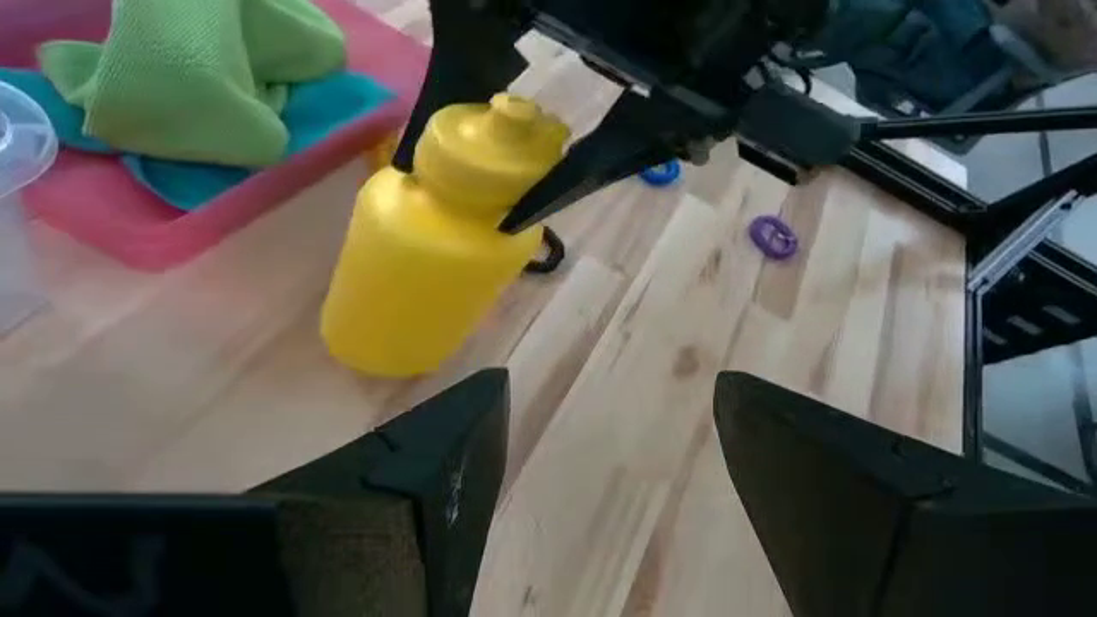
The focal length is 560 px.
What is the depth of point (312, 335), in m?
0.357
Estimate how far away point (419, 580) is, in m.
0.066
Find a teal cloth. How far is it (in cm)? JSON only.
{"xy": [333, 100], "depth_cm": 41.2}
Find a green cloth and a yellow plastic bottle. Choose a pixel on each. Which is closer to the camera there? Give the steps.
Green cloth: at (177, 88), depth: about 31.5 cm
Yellow plastic bottle: at (429, 266), depth: about 25.1 cm
Compare the depths: 25.1 < 31.5
Answer: yellow plastic bottle
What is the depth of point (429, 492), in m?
0.067
